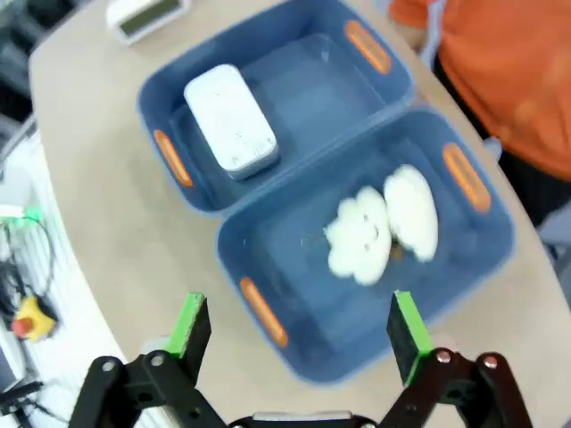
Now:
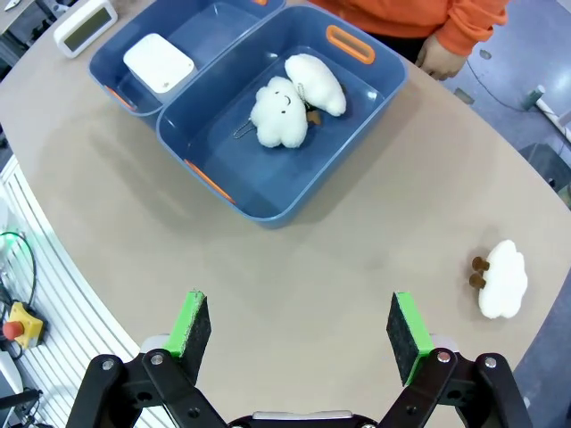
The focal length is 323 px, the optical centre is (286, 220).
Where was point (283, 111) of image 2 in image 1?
[366, 246]
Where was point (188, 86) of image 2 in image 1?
[264, 193]
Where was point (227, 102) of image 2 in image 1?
[303, 194]
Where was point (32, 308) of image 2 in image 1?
[45, 304]
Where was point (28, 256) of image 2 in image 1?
[45, 244]
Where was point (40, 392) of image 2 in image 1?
[42, 384]
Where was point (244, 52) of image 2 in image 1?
[342, 151]
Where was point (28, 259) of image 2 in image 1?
[44, 248]
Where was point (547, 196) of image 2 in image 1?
out of view
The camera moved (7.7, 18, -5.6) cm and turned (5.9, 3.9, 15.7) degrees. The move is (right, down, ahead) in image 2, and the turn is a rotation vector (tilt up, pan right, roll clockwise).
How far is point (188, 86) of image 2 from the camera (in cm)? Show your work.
Same point in image 1: (264, 193)
Lens distortion: too large to triangulate
Depth ≈ 36.0 cm
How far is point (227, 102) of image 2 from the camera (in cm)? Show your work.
Same point in image 1: (303, 194)
Lens distortion: too large to triangulate
Depth ≈ 44.7 cm
